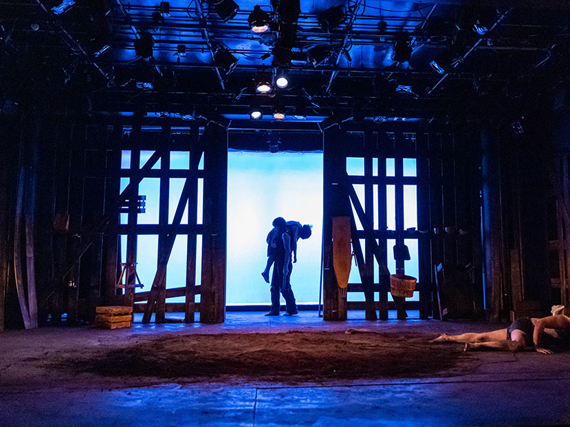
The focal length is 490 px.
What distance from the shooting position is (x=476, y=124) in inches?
407

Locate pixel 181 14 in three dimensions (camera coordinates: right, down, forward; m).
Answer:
(-1.65, -3.20, 7.92)

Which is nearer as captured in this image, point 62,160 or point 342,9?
point 342,9

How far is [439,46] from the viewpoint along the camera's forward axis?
27.0ft

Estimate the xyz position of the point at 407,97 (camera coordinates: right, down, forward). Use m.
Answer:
(2.63, -2.49, 10.27)

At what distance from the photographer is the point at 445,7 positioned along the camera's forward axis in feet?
24.2

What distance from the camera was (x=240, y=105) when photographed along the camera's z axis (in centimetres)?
1024

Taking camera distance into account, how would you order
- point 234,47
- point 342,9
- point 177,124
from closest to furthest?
point 342,9
point 234,47
point 177,124

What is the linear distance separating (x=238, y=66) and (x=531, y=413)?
793cm

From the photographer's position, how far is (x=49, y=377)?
526 centimetres

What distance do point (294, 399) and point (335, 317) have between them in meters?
5.91

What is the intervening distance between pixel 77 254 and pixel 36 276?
3.11 feet

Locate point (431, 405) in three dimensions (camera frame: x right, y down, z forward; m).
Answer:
(1.22, 1.60, 3.98)

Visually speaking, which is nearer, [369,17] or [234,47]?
[369,17]

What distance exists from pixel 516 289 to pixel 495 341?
376 centimetres

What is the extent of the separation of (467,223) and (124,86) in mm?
7776

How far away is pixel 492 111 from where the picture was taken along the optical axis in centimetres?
991

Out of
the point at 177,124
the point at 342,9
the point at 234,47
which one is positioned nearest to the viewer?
the point at 342,9

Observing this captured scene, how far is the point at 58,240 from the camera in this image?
1030cm

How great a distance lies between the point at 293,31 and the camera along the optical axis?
687 centimetres

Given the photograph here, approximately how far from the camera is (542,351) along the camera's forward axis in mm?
6133

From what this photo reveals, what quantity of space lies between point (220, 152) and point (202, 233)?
177 centimetres

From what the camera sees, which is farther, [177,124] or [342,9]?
[177,124]
